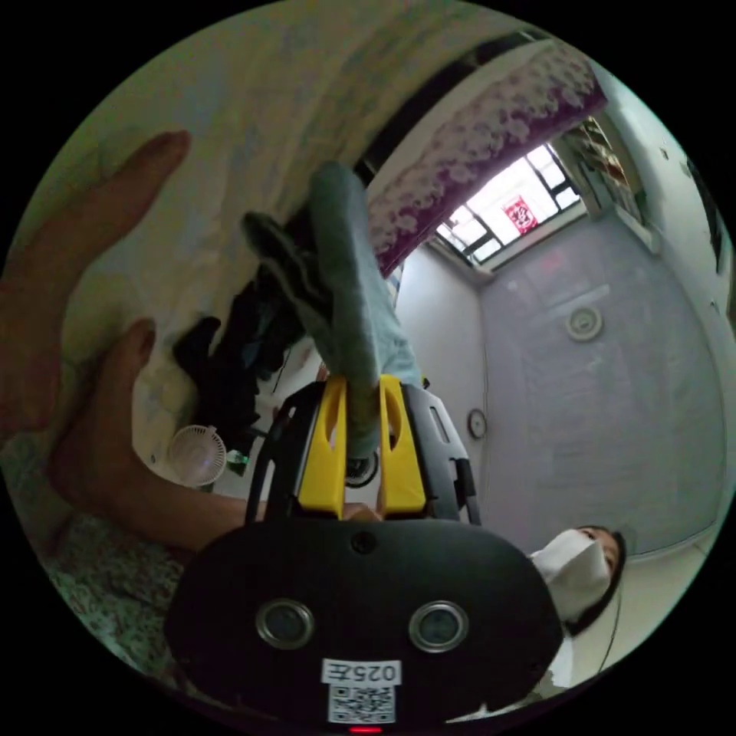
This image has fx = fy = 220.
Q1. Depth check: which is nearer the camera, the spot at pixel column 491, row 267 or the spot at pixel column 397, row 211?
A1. Checking the spot at pixel column 491, row 267 against the spot at pixel column 397, row 211, the one with less depth is the spot at pixel column 397, row 211.

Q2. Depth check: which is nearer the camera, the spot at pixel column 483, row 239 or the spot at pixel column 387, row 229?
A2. Checking the spot at pixel column 483, row 239 against the spot at pixel column 387, row 229, the one with less depth is the spot at pixel column 387, row 229.

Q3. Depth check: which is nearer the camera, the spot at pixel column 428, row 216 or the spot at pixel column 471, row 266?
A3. Checking the spot at pixel column 428, row 216 against the spot at pixel column 471, row 266, the one with less depth is the spot at pixel column 428, row 216.

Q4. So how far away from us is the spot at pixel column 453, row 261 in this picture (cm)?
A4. The camera's distance to the spot at pixel column 453, row 261 comes out to 358 cm.

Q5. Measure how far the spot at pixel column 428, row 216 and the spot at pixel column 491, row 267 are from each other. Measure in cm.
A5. distance from the spot at pixel column 428, row 216 to the spot at pixel column 491, row 267 is roughly 372 cm

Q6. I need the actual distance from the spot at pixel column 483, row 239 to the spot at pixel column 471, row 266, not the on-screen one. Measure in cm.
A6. The distance from the spot at pixel column 483, row 239 to the spot at pixel column 471, row 266 is 59 cm.

